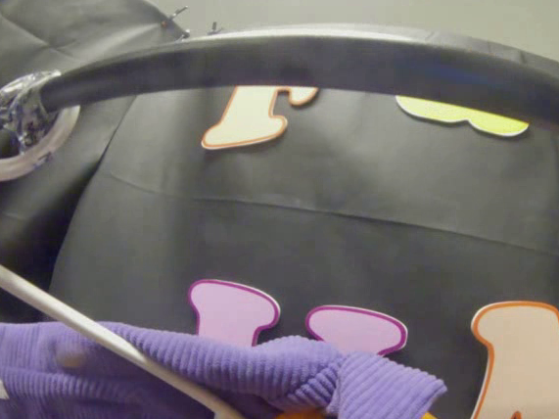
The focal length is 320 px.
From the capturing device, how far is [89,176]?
572 mm

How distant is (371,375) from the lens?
92 millimetres

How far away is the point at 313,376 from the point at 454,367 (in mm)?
306

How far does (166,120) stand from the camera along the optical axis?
64.2cm

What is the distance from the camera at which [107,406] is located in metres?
0.10

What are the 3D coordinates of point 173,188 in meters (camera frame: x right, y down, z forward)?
(-0.194, -0.048, 0.552)

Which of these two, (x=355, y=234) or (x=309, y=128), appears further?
(x=309, y=128)

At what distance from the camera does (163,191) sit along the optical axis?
0.55 metres

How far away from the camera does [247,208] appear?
19.09 inches

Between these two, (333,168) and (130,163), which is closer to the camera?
(333,168)

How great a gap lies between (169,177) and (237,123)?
169 mm

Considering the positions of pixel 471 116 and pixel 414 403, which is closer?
pixel 414 403

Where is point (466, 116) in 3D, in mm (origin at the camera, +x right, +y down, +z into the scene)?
(301, -195, 442)

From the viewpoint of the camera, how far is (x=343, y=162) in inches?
18.38

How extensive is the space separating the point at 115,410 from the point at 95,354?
1.32 inches

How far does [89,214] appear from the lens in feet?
1.81

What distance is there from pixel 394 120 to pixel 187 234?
0.40m
